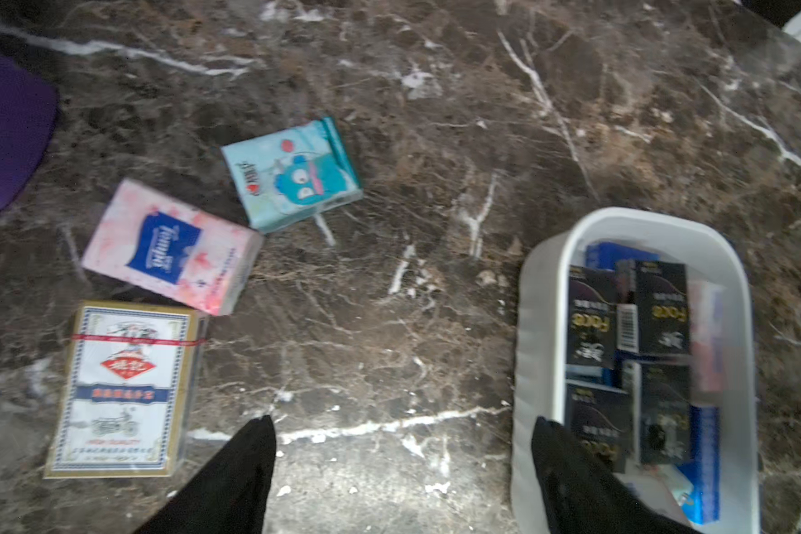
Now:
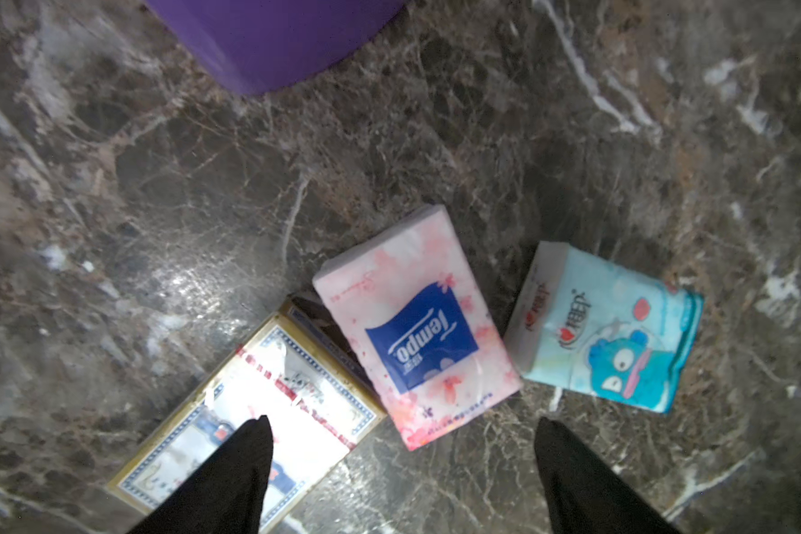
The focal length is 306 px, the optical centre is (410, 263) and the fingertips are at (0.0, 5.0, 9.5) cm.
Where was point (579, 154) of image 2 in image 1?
[222, 103]
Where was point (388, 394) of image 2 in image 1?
[169, 291]
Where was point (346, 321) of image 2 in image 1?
[113, 270]
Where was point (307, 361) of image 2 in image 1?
[117, 313]
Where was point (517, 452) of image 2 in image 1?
[332, 285]
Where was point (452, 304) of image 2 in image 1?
[165, 218]
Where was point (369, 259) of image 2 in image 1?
[100, 229]
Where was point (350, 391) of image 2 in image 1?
[156, 311]
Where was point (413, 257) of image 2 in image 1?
[122, 210]
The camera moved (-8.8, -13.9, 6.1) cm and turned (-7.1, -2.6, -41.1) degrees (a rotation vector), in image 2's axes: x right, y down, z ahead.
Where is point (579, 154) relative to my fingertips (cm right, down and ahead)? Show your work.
In image 1: (222, 103)
Lens distortion: small
Without the rotation = (222, 103) rotated by (7.1, 2.6, 41.1) degrees = (398, -33)
Parallax in y = -33 - 154 = -187 px
Pixels from centre = -33 - 263 = -296 px
Depth = (focal length * move down - pixels from centre * move ahead) / parallax = (306 * (-13.9) - (-296) * 6.1) / (-187) = (-4253.4 - (-1805.6)) / (-187) = -2447.8 / (-187) = 13.1 cm
Right of the camera ~ 7.3 cm
Down from the camera ~ -4.3 cm
From the fingertips = (right, down, depth) - fingertips = (7.3, -4.3, 13.1) - (0.0, 5.0, 9.5) = (7.3, -9.3, 3.6) cm
Between the fingers? no
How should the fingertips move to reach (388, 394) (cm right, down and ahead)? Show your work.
In image 1: (169, 291)
Lens distortion: small
Without the rotation = (169, 291) rotated by (7.1, 2.6, 41.1) degrees = (236, 96)
Parallax in y = 96 - 394 = -298 px
Pixels from centre = 96 - 263 = -167 px
Depth = (focal length * move down - pixels from centre * move ahead) / parallax = (306 * (-13.9) - (-167) * 6.1) / (-298) = (-4253.4 - (-1018.7)) / (-298) = -3234.7 / (-298) = 10.9 cm
Right of the camera ~ -0.8 cm
Down from the camera ~ 4.4 cm
From the fingertips = (right, down, depth) - fingertips = (-0.8, 4.4, 10.9) - (0.0, 5.0, 9.5) = (-0.8, -0.6, 1.4) cm
Between the fingers? maybe
